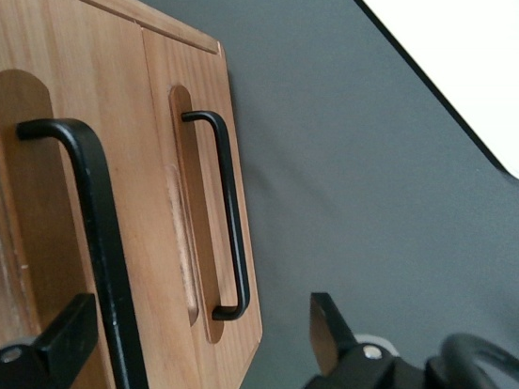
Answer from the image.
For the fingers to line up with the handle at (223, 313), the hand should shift 1.0 cm to the right.
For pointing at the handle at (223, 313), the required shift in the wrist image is down.
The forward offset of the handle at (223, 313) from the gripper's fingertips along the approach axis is 12.9 cm.
